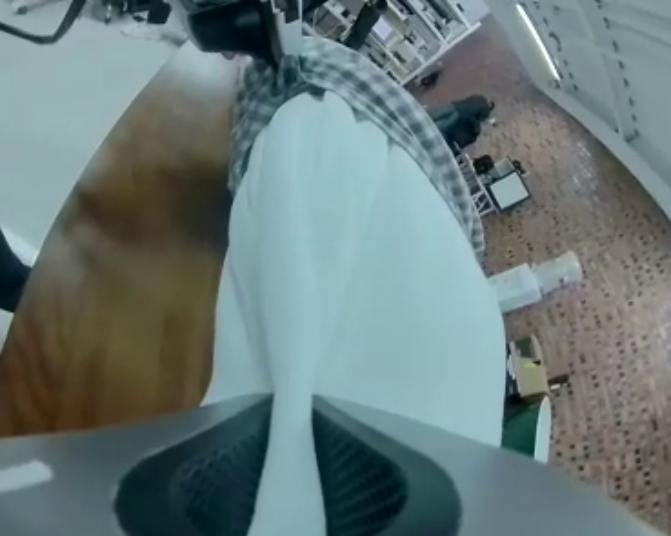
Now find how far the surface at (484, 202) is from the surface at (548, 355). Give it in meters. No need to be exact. Roughly 2.1 m
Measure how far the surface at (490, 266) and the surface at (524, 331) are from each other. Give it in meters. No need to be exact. Roughly 1.0 m
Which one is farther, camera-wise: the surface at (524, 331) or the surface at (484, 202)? The surface at (484, 202)
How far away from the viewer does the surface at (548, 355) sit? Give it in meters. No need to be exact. Roughly 2.4 m
